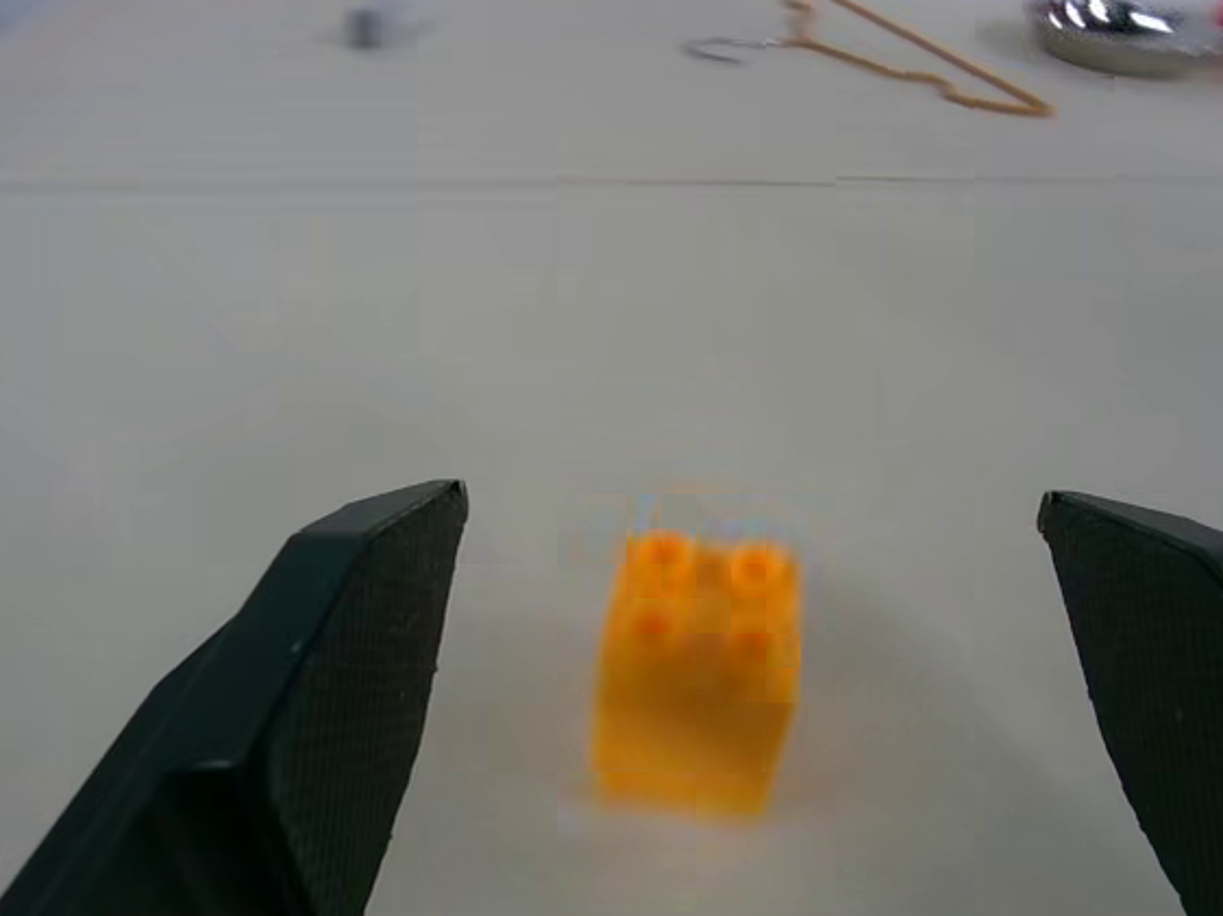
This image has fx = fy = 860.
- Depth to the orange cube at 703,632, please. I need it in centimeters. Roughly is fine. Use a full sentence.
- The orange cube at 703,632 has a depth from the camera of 14 cm.
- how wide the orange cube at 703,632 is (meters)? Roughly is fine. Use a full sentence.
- Measured across, the orange cube at 703,632 comes to 0.03 m.
